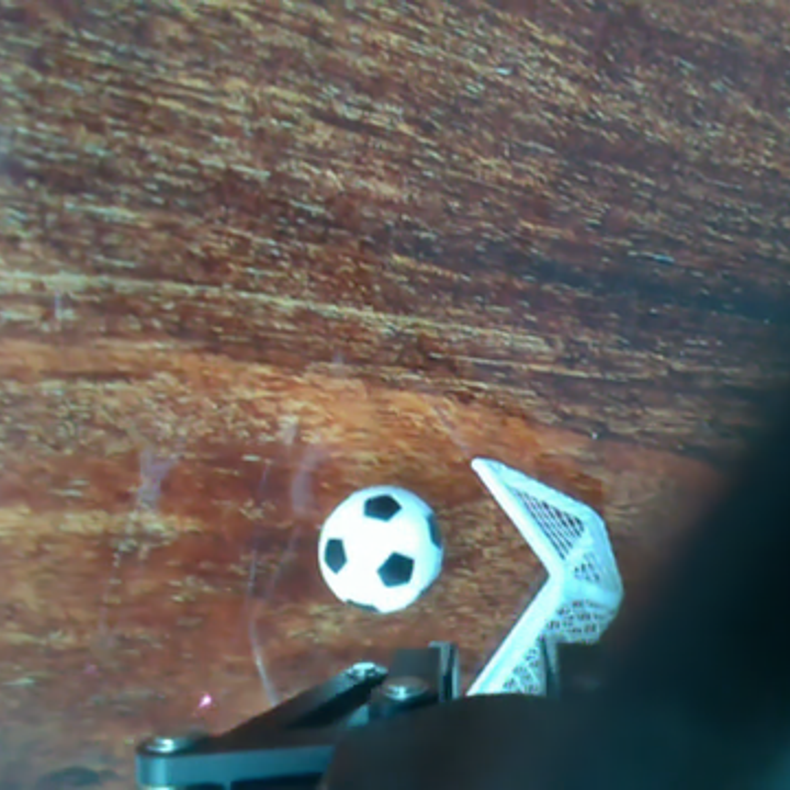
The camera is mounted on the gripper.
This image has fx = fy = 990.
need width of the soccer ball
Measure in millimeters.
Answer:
34 mm
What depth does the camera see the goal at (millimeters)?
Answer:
265 mm
